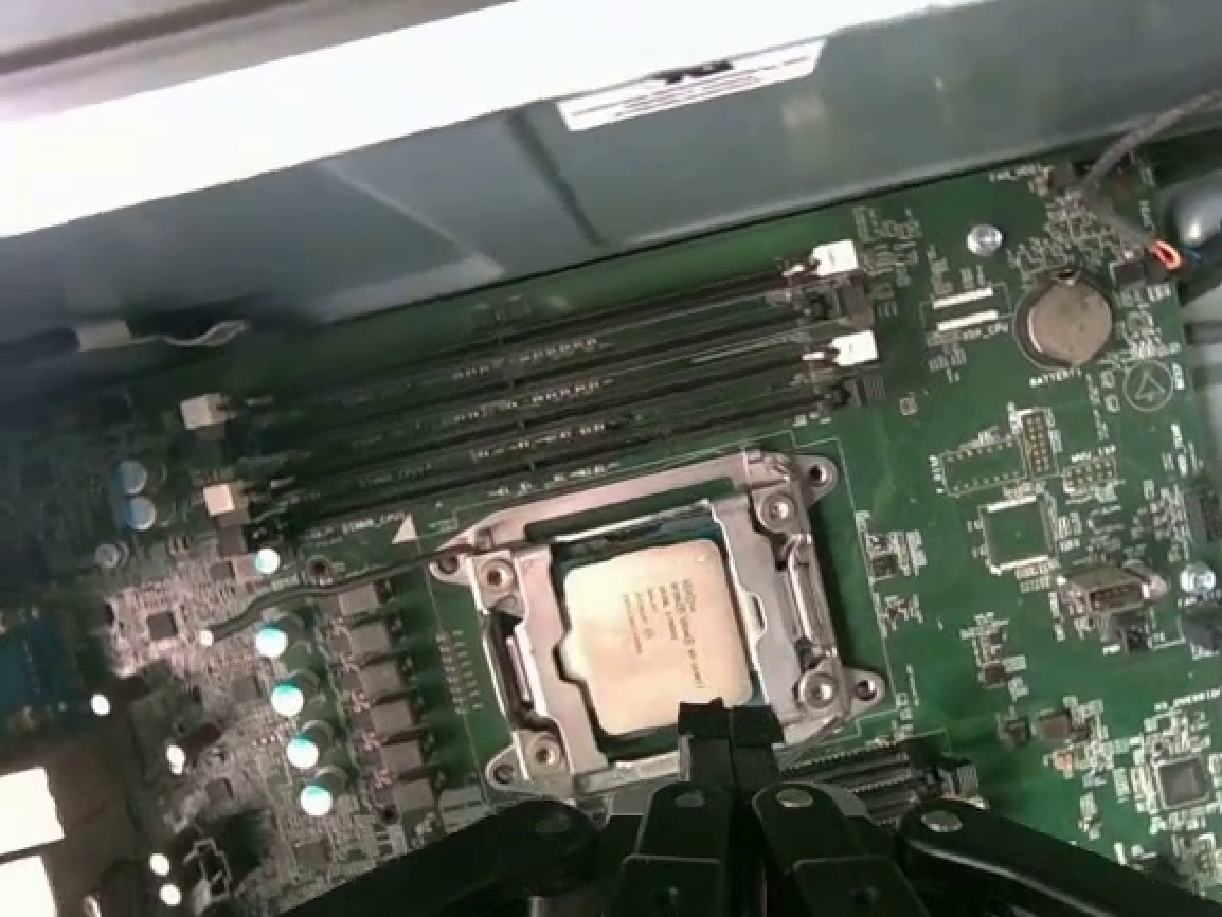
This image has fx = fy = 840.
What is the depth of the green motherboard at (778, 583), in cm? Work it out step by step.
True size ≈ 28.5 cm
Edge pixels: (108, 672), (1218, 525)
Size in pixels = sqrt((1218 - 108)^2 + (672 - 525)^2) = 1120 px
Depth = focal length * true size / size in pixels = 840 * 28.5 / 1120 = 21.4 cm
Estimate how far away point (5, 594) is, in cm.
20.9
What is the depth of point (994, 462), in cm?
21.1
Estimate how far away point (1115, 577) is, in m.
0.205
